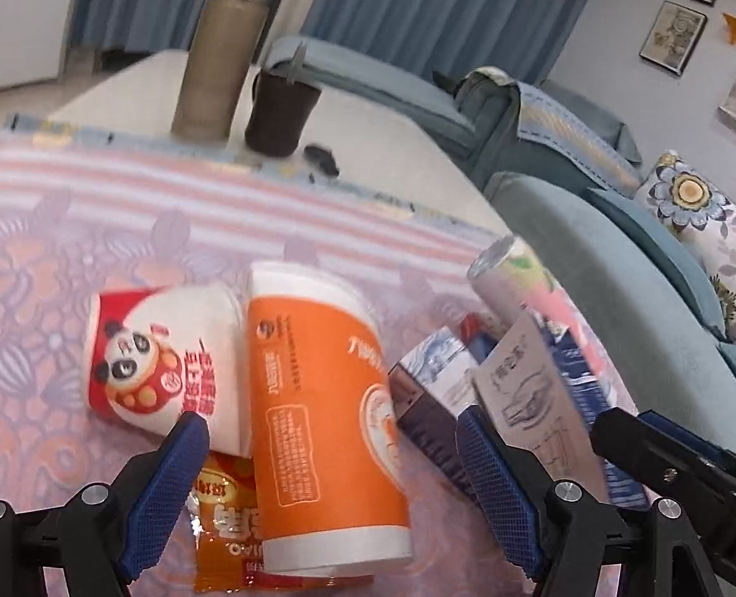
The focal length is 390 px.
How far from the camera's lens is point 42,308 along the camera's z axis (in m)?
0.158

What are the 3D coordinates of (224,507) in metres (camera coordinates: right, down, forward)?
(-0.056, 0.084, 0.132)

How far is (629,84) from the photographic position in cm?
147.8

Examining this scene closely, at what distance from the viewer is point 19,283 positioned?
15.9 centimetres

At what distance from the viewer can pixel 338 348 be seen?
143mm

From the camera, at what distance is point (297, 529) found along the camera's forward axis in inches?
3.84

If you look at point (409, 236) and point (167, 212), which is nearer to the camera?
point (167, 212)

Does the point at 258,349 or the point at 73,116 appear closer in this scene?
the point at 258,349

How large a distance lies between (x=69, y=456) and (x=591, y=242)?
969mm

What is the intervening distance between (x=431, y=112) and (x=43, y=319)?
1217mm

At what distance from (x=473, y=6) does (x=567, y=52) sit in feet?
2.296

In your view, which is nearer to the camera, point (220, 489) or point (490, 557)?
point (220, 489)

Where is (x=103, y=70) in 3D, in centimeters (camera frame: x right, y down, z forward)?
(-144.0, -131.6, 151.1)

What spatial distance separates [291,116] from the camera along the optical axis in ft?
1.322

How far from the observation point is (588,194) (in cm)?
114.8

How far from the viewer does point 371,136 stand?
2.224 ft

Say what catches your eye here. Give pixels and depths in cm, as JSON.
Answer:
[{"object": "tall beige flask", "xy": [215, 68], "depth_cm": 32.9}, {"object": "panda cup", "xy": [158, 364], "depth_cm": 13.1}, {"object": "dark cup", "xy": [281, 112], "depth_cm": 39.5}, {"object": "blue-green sofa", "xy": [619, 288], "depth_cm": 69.9}, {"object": "orange sauce packet", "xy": [234, 528], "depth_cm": 12.7}, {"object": "orange paper cup", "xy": [322, 414], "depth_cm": 12.2}]

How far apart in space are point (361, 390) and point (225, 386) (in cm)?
5.4
